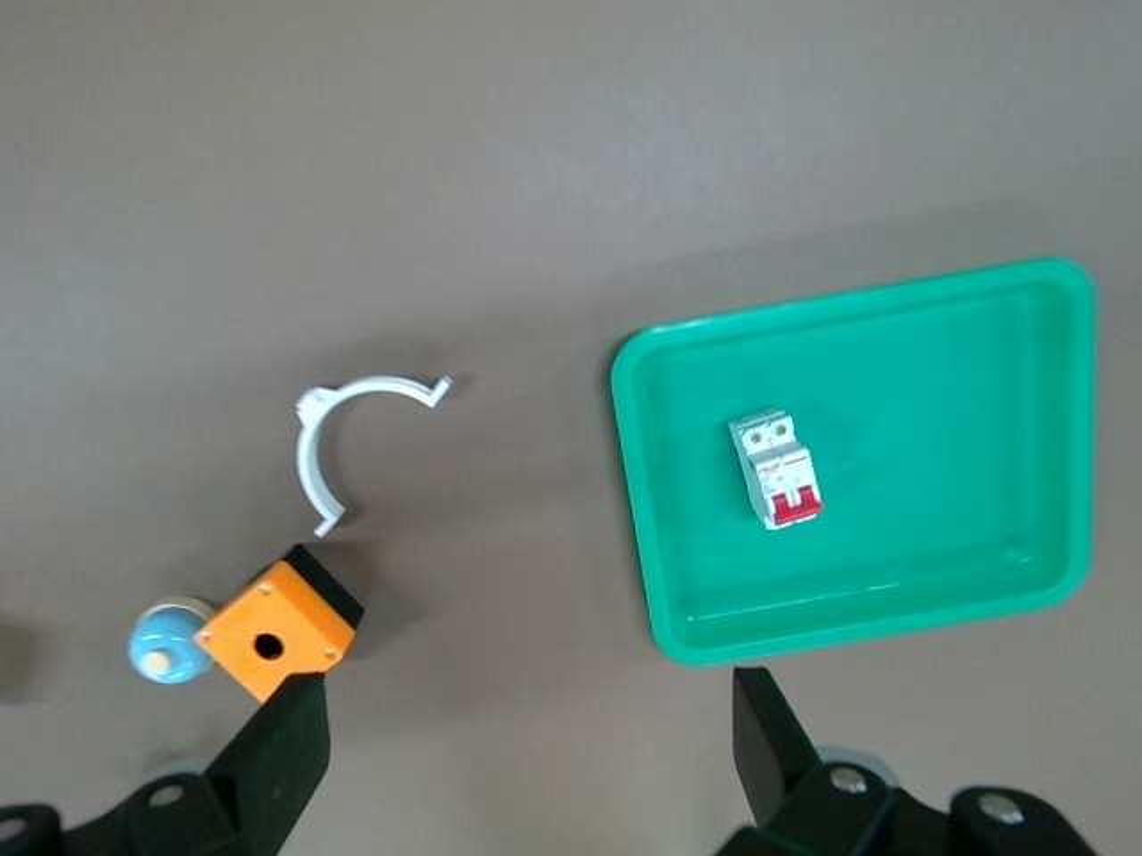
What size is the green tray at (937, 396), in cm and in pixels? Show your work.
Real size ≈ 33.6 cm
Edge pixels: (630, 504), (1091, 425)
Apparent size = sqrt((1091 - 630)^2 + (504 - 425)^2) = 468 px
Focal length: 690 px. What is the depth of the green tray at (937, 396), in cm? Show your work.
Depth = focal length * real size / apparent size = 690 * 33.6 / 468 = 49.5 cm
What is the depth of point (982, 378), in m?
0.50
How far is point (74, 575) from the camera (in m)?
0.54
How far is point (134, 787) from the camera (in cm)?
59.2
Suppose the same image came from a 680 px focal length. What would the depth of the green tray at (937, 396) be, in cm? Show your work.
Depth = focal length * real size / apparent size = 680 * 33.6 / 468 = 48.8 cm
